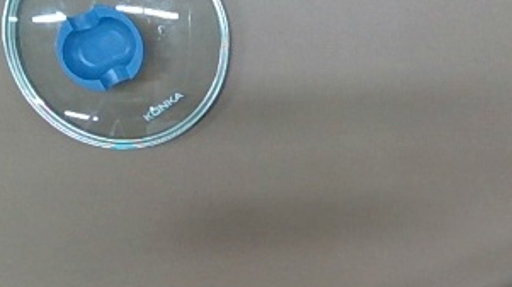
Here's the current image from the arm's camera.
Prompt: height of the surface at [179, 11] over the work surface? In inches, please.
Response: 0.0 inches

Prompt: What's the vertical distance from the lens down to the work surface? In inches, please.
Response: 20.6 inches

